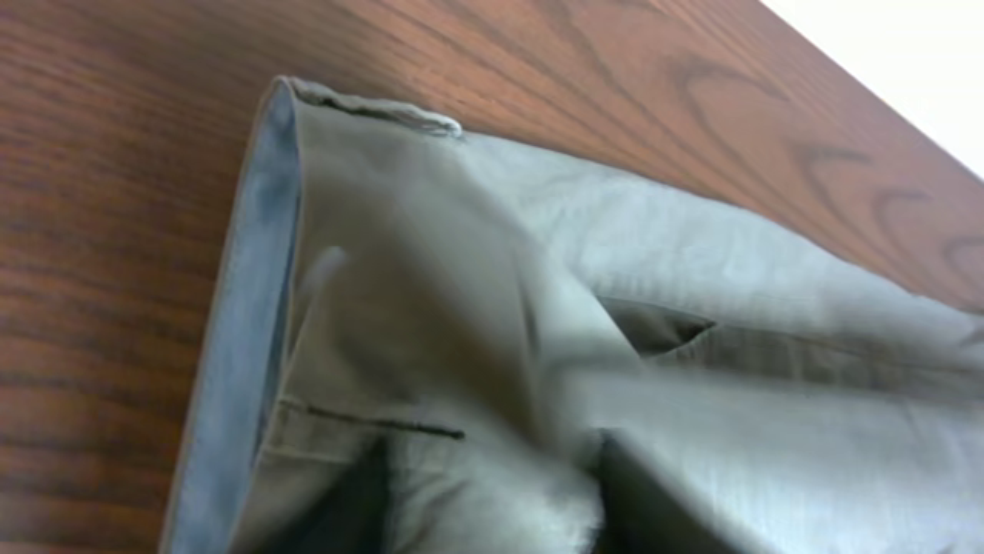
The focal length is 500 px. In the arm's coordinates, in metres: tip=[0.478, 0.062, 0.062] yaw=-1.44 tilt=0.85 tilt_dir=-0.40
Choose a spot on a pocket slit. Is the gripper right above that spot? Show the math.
Pocket slit: at (661, 327)
Going straight down, the gripper lands at: (377, 435)
Gap right in the picture ~ 0.133 m
Gap up in the picture ~ 0.046 m
Picture right, in the arm's axes = (cos(yaw), sin(yaw)) = (cos(-1.44), sin(-1.44)) = (0.130, -0.991)
Picture up, in the arm's axes = (-sin(yaw), cos(yaw)) = (0.991, 0.130)
Move = gap right * picture right + gap up * picture up = 0.133 * (0.130, -0.991) + 0.046 * (0.991, 0.130) = (0.063, -0.126) m
Goal = tip + move = (0.478, 0.062) + (0.063, -0.126) = (0.541, -0.064) m
Length of the move = sqrt(0.063**2 + (-0.126)**2) = 0.141 m
Lined up (within 0.02 m)? 0.141 >= 0.02, so no
